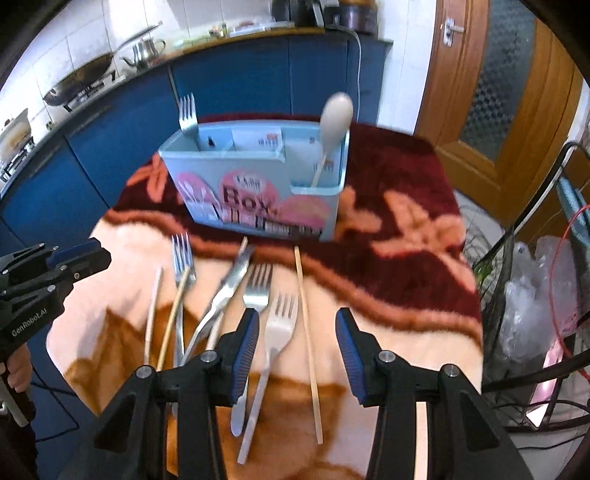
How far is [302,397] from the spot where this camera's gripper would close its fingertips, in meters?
0.089

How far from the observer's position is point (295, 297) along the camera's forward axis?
0.697ft

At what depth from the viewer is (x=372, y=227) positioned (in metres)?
0.271

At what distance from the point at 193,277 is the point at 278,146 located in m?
0.166

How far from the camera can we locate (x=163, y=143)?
0.601 metres

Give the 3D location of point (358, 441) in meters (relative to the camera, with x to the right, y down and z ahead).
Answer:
(0.053, 0.155, 0.137)

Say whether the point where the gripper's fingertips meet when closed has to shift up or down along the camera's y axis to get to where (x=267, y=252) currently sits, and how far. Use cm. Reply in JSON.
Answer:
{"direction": "up", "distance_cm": 4.0}

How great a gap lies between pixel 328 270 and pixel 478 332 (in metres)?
0.187

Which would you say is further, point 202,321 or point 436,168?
point 436,168

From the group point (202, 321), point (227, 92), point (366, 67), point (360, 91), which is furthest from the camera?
point (360, 91)

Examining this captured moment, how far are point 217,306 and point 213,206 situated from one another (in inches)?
4.28

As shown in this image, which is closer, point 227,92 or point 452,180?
point 227,92

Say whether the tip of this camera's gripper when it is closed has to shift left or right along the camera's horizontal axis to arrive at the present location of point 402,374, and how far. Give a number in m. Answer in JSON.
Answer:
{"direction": "right", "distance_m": 0.036}

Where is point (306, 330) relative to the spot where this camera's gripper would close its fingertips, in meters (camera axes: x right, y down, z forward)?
(0.009, 0.030, 0.065)

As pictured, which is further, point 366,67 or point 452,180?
point 452,180

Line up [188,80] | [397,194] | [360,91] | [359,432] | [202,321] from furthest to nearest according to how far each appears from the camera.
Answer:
[360,91], [188,80], [397,194], [202,321], [359,432]

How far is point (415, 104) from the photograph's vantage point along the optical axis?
1.024 metres

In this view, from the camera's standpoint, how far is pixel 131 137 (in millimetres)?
501

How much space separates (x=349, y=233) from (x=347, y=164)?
0.122 meters

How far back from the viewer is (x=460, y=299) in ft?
0.650

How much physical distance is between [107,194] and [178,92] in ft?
1.353

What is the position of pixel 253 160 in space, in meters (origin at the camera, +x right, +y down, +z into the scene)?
(-0.034, -0.078, 0.171)

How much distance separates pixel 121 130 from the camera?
0.455 m

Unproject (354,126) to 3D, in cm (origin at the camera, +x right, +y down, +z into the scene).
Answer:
(12.0, -26.4, 39.5)

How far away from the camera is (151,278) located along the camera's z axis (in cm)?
22.9

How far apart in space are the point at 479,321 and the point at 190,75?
0.894m

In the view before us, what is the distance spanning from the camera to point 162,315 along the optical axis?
0.675 feet
